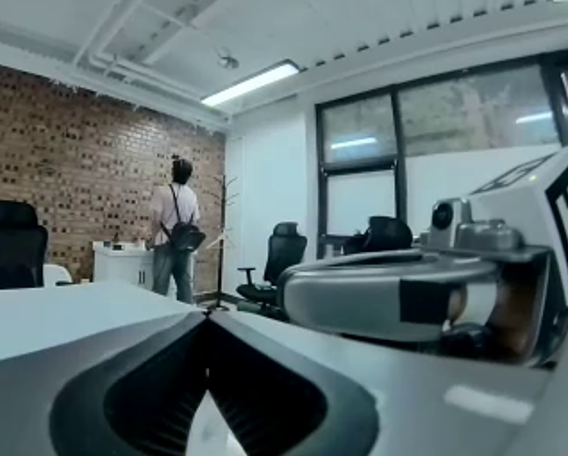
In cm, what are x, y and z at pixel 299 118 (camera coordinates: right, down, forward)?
(23.3, -138.7, 333.1)

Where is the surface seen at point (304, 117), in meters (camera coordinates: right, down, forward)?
(0.298, -1.383, 3.271)

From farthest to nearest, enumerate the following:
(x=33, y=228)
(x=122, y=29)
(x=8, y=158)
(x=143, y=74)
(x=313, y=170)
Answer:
(x=313, y=170) → (x=143, y=74) → (x=122, y=29) → (x=8, y=158) → (x=33, y=228)

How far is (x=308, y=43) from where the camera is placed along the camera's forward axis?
245.5 centimetres

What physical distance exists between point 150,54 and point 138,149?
1.138 metres

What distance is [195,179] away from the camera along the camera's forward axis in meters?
3.536

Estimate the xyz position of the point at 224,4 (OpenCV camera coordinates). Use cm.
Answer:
(-37.3, -169.9, 160.4)

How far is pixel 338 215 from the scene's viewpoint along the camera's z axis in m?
3.313

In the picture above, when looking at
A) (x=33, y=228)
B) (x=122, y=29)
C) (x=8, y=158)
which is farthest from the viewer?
(x=122, y=29)

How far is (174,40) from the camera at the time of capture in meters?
1.951

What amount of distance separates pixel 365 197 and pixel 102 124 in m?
3.112

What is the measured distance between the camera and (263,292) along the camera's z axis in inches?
110.38

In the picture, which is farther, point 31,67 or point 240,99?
point 240,99

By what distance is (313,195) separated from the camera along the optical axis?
329.4 centimetres

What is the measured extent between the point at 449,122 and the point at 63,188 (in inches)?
160.72

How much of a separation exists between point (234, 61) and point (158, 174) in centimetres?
169.7

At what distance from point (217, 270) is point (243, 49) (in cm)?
285.1

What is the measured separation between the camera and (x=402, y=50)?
94.27 inches

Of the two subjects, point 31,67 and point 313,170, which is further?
point 313,170

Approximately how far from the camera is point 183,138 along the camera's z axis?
10.887ft

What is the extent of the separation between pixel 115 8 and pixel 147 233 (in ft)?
8.127

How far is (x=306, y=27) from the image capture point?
7.213 ft

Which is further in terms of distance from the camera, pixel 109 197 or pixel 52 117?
pixel 109 197
